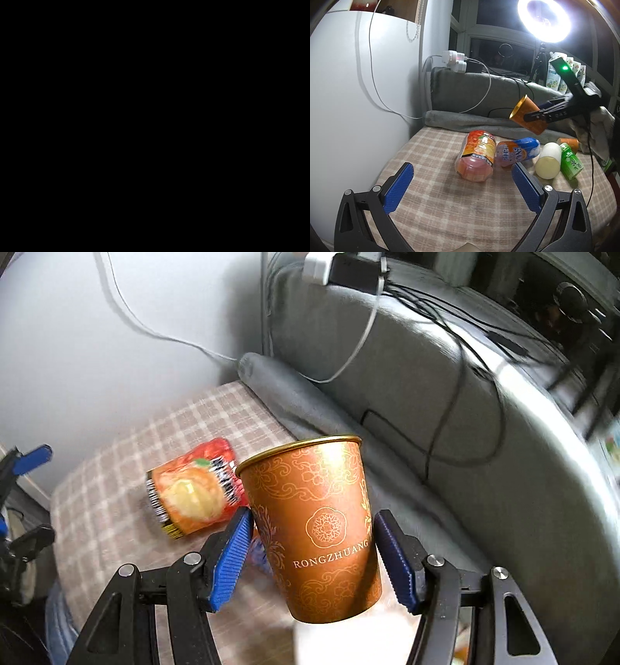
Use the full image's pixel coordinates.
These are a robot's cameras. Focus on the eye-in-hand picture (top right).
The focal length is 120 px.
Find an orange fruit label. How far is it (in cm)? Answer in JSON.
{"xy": [476, 156], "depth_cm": 20.9}
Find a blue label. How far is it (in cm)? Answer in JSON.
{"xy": [516, 150], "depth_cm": 26.4}
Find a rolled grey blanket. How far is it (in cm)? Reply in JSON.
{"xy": [457, 122], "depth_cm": 40.3}
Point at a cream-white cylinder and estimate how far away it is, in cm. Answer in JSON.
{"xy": [548, 161], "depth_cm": 22.9}
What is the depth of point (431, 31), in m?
0.363
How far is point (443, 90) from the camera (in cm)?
41.4
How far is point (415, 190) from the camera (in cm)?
20.9
